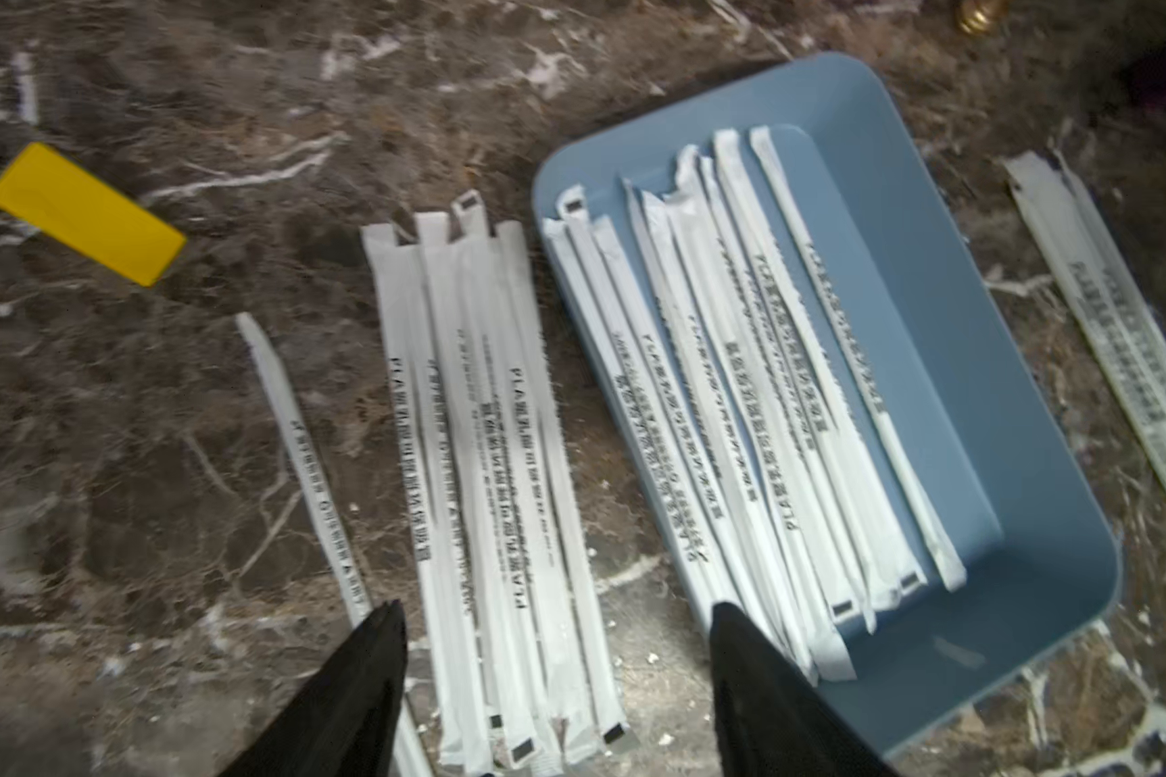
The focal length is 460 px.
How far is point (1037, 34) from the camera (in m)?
0.29
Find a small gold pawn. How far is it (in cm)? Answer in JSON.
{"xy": [983, 7], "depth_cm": 27.2}
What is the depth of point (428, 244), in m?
0.22
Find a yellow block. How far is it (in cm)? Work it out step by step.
Location: (41, 190)
Opposite edges: (66, 245), (106, 184)
Span in the image = sqrt((106 - 66)^2 + (245 - 184)^2) = 73 px
Actual span: about 3.0 cm
Depth = focal length * actual span / span in the image = 460 * 3.0 / 73 = 18.9 cm
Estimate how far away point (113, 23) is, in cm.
23.6
